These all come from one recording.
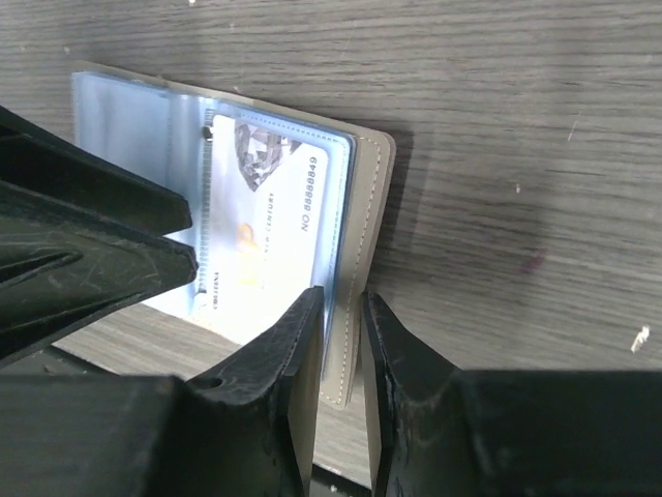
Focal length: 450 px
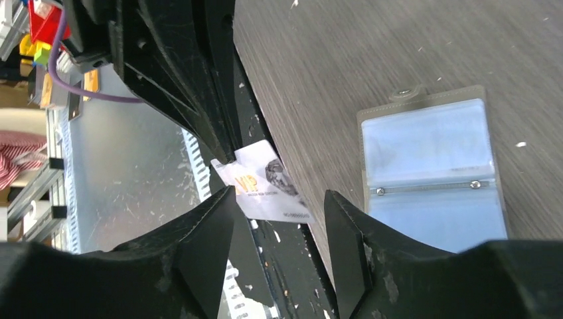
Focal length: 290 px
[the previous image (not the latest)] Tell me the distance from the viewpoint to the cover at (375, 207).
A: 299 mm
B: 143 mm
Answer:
B
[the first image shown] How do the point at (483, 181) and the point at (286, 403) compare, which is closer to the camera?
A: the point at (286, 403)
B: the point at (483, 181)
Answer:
A
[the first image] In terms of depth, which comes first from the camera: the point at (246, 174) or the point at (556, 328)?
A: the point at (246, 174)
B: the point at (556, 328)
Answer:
B
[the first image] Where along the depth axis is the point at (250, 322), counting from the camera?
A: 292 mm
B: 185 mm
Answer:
B
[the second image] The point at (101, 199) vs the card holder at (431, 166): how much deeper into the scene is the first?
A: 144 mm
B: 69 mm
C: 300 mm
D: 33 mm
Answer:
C
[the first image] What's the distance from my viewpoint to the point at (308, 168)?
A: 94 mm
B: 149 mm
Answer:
B
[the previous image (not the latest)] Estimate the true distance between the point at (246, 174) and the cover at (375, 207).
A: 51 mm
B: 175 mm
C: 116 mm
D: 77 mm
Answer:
A
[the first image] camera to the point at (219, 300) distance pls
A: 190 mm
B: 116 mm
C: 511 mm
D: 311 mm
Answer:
A
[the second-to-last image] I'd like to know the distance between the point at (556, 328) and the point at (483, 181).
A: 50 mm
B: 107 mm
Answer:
A
